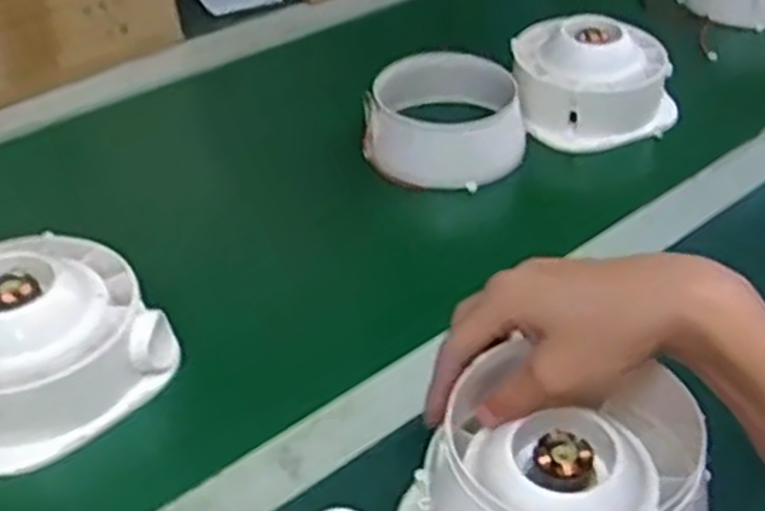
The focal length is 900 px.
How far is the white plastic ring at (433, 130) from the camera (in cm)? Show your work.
Endpoints: (364, 128), (526, 128)
Real size ≈ 13.1 cm
Apparent size = 526 - 364 = 162 px
Depth = focal length · real size / apparent size = 900 · 13.1 / 162 = 72.8 cm
